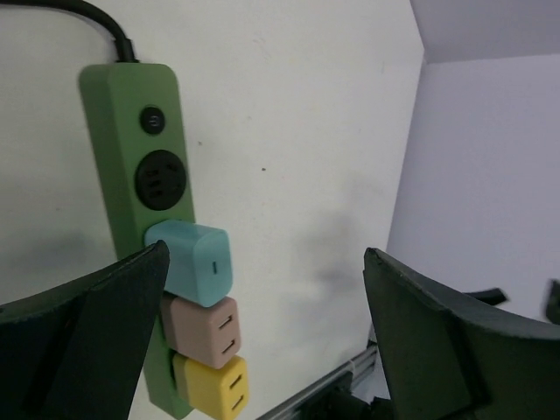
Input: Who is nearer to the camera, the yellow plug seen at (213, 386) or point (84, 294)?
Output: Point (84, 294)
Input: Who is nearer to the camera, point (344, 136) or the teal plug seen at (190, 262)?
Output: The teal plug seen at (190, 262)
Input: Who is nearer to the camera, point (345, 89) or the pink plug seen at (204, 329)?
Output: The pink plug seen at (204, 329)
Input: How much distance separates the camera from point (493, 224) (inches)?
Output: 28.8 inches
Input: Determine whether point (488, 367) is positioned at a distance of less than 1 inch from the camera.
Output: Nope
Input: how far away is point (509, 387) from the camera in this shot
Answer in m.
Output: 0.058 metres
